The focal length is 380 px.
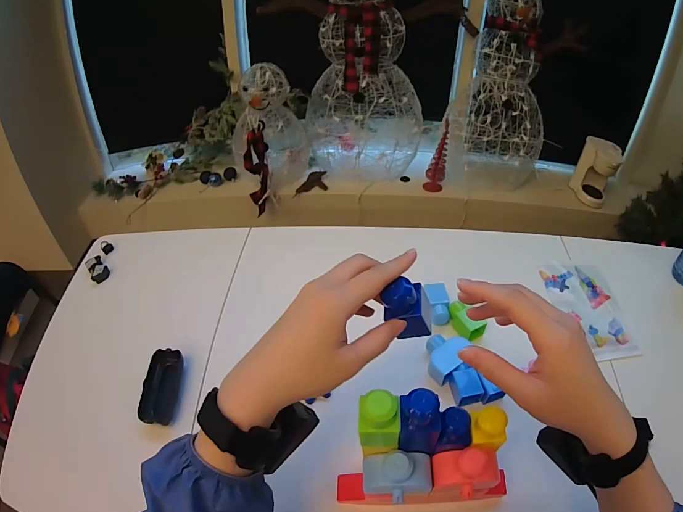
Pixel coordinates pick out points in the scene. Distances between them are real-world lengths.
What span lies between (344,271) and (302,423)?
0.132m

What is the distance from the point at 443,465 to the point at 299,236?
482 mm

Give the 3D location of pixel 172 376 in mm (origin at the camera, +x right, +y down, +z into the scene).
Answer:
(-242, 158, 476)

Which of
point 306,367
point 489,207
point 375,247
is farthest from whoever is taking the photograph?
point 489,207

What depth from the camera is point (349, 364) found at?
0.254 metres

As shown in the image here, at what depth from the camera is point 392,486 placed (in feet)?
0.925

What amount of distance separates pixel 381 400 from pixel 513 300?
0.387 ft

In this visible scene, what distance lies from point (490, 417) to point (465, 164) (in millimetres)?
1199

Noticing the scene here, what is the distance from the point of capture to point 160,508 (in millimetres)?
220

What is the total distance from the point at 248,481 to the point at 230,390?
75 mm

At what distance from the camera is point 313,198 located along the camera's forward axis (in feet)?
4.540

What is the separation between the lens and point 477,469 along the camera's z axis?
0.866ft

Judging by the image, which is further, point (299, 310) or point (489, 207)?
point (489, 207)

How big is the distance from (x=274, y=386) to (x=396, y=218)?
3.817ft

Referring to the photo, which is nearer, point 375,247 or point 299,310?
point 299,310

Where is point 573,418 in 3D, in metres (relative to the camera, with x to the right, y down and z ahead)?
(0.158, 0.111, 0.209)

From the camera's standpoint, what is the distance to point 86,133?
51.40 inches

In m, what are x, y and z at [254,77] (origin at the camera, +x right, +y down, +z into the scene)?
(-0.299, -0.572, 1.108)

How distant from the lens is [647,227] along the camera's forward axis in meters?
0.899

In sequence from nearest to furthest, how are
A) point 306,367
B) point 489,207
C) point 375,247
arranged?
point 306,367 → point 375,247 → point 489,207

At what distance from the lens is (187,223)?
4.276 feet

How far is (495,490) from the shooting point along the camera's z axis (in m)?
0.330
